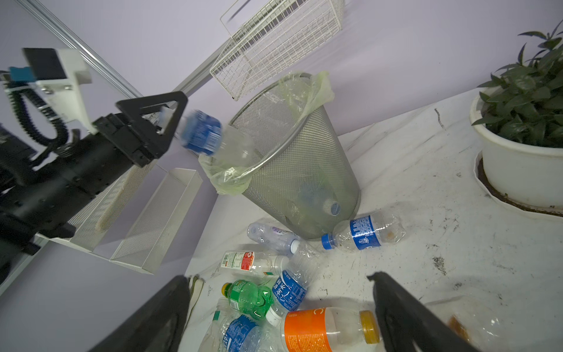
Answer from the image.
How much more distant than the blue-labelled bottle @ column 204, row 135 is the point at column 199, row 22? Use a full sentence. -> How much farther the point at column 199, row 22 is than the blue-labelled bottle @ column 204, row 135 from the camera: 20.8 centimetres.
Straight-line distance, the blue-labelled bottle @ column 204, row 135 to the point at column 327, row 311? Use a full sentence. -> The direct distance between the blue-labelled bottle @ column 204, row 135 and the point at column 327, row 311 works out to 34.3 centimetres.
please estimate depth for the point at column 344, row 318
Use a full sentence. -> Relative to the camera, the point at column 344, row 318 sits at a depth of 32.5 centimetres.
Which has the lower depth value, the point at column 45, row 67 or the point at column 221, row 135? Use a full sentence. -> From the camera's viewpoint, the closer of the point at column 45, row 67 and the point at column 221, row 135 is the point at column 45, row 67.
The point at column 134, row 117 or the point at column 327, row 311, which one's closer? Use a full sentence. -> Depth-wise, of the point at column 327, row 311 and the point at column 134, row 117, the nearer is the point at column 134, row 117.
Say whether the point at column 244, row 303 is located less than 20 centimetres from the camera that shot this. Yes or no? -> no
